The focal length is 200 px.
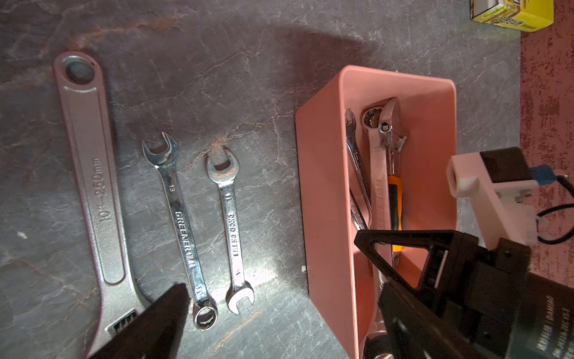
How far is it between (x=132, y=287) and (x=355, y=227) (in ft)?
0.781

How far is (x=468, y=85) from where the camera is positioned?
1.257 ft

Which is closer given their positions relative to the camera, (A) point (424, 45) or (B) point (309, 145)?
(B) point (309, 145)

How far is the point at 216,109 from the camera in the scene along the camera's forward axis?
18.8 centimetres

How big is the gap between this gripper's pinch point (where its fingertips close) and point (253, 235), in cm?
11.8

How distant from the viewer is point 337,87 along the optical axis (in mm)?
145

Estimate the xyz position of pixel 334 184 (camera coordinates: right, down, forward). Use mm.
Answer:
(40, 5, 164)

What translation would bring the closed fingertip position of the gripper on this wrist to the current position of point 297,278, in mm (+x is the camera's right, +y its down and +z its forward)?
(14, 58, 138)

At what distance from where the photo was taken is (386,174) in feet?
0.783

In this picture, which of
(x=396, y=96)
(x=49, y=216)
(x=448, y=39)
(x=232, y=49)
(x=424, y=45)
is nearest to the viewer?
(x=49, y=216)

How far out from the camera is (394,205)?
24.4cm

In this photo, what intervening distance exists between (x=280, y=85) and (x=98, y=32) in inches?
5.90

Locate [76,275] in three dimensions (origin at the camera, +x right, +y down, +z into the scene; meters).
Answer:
(-0.155, 0.068, 0.150)

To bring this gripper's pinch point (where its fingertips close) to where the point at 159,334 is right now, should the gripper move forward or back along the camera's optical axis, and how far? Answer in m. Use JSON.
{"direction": "back", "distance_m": 0.020}

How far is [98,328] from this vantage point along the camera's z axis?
0.484 ft

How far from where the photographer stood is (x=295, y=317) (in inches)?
9.24

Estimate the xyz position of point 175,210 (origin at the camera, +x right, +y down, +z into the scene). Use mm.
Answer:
(-94, 26, 174)

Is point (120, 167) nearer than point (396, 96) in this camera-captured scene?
Yes

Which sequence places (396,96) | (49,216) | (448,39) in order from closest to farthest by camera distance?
(49,216) < (396,96) < (448,39)

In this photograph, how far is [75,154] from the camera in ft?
0.466

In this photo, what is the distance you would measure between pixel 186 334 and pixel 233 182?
13.7 cm

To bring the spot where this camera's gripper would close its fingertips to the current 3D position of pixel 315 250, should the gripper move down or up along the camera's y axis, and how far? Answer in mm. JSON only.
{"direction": "down", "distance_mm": 21}

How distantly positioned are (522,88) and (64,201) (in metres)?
0.846

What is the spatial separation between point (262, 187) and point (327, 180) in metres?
0.071

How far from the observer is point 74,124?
0.141m

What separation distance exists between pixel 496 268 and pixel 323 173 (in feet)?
0.400

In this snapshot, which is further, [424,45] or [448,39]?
[448,39]
